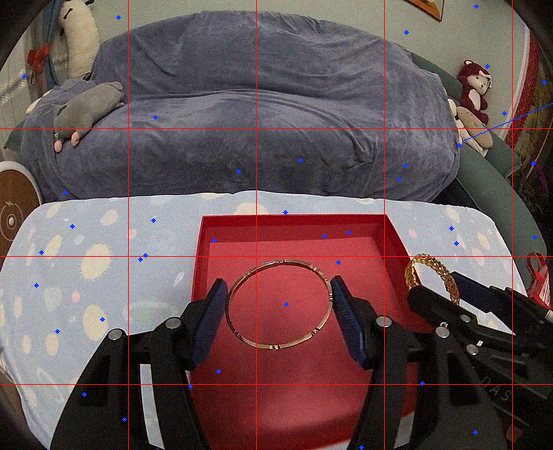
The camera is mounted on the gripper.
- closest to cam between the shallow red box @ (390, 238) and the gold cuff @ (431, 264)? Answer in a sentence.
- From the camera's viewpoint, the closer of the shallow red box @ (390, 238) and the gold cuff @ (431, 264) is the gold cuff.
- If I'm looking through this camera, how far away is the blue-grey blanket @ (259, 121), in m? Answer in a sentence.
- The blue-grey blanket @ (259, 121) has a depth from the camera of 0.662 meters.
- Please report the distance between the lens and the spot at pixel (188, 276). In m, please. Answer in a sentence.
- The spot at pixel (188, 276) appears at a camera distance of 0.233 meters.
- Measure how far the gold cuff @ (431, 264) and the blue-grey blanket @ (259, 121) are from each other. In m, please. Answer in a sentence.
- distance from the gold cuff @ (431, 264) to the blue-grey blanket @ (259, 121) is roughly 0.673 meters
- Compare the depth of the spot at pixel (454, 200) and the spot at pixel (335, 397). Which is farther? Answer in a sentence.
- Measured from the camera, the farther of the spot at pixel (454, 200) and the spot at pixel (335, 397) is the spot at pixel (454, 200).
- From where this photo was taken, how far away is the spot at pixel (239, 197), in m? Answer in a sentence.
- From the viewpoint of this photo, the spot at pixel (239, 197) is 0.327 meters away.
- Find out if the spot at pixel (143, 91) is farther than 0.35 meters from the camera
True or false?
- True.
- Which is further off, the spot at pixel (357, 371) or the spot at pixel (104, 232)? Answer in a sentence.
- Of the spot at pixel (357, 371) and the spot at pixel (104, 232), the camera is farther from the spot at pixel (104, 232).
